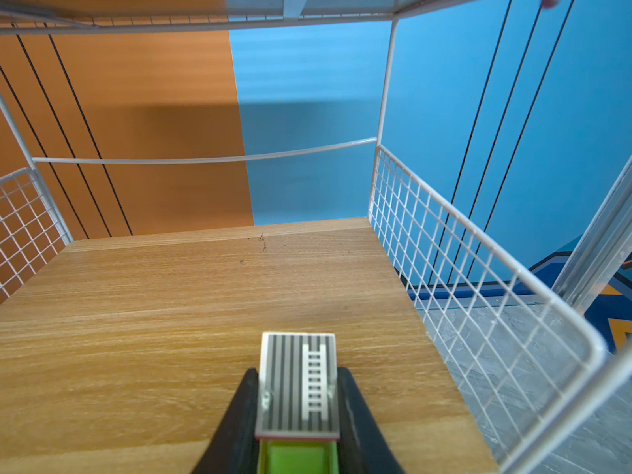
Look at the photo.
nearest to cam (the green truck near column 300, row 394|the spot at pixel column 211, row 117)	The green truck near column 300, row 394.
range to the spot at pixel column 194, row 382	136 millimeters.
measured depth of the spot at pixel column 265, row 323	166 millimeters.
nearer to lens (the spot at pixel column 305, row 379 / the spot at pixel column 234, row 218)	The spot at pixel column 305, row 379.
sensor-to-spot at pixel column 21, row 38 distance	274 millimeters.
